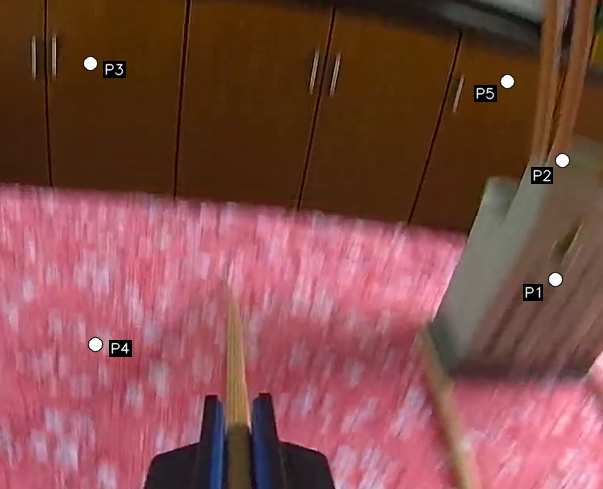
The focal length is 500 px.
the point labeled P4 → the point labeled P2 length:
25.8 cm.
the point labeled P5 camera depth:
137.4 cm.
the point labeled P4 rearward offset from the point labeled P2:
4.8 cm.
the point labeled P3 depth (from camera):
116.9 cm.
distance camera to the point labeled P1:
24.9 cm.
